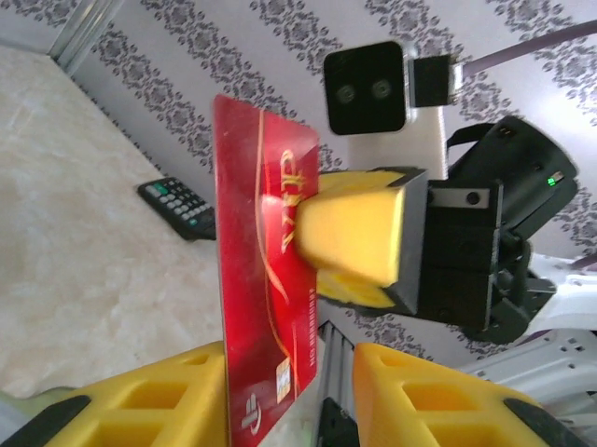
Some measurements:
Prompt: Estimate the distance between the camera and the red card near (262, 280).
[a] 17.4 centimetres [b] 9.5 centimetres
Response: b

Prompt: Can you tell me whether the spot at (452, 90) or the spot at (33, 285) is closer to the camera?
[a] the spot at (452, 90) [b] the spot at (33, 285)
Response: a

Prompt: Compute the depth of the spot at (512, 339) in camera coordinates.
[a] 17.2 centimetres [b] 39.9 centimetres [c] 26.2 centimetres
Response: c

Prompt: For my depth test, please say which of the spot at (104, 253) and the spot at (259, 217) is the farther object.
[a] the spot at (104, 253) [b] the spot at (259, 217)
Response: a

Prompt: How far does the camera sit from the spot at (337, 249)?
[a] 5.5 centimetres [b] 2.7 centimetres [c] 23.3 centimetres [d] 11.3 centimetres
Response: d

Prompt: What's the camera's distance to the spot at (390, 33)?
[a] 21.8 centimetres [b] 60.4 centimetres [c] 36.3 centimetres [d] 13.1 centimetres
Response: b

